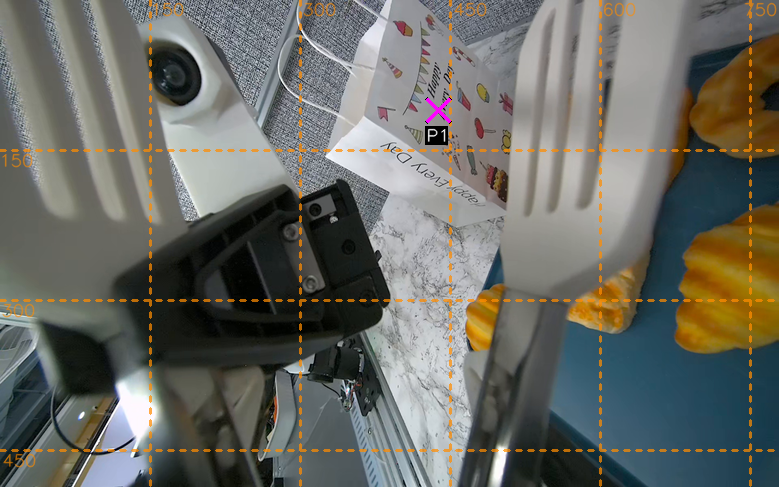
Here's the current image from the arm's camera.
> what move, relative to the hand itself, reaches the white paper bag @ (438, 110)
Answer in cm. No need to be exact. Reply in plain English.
To get to the white paper bag @ (438, 110): 8 centimeters right, 6 centimeters up and 32 centimeters forward.
